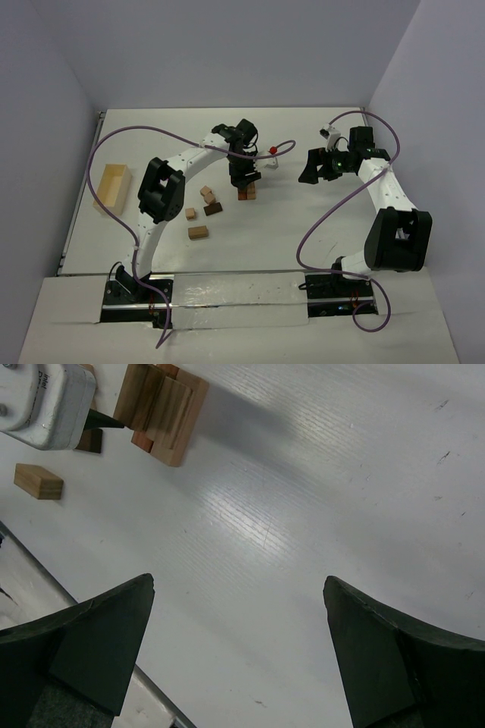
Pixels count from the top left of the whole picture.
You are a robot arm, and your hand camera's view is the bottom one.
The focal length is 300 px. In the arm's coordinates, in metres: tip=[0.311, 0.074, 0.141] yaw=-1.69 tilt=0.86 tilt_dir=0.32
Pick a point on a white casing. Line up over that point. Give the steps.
White casing: pixel (44, 398)
Going straight down, the gripper lands at: (309, 550)
Offset right in the image ~ -0.076 m
Offset up in the image ~ 0.086 m
Image right, in the arm's axes = (cos(yaw), sin(yaw)) = (cos(-1.69), sin(-1.69)) = (-0.119, -0.993)
Image up, in the arm's axes = (-sin(yaw), cos(yaw)) = (0.993, -0.119)
Move = offset right * image right + offset up * image up = -0.076 * (-0.119, -0.993) + 0.086 * (0.993, -0.119) = (0.094, 0.065) m
Goal = tip + move = (0.311, 0.074) + (0.094, 0.065) = (0.405, 0.139) m
Distance to move = sqrt(0.094**2 + 0.065**2) = 0.114 m
Lined up before the move (within 0.02 m)? 0.114 >= 0.02, so no
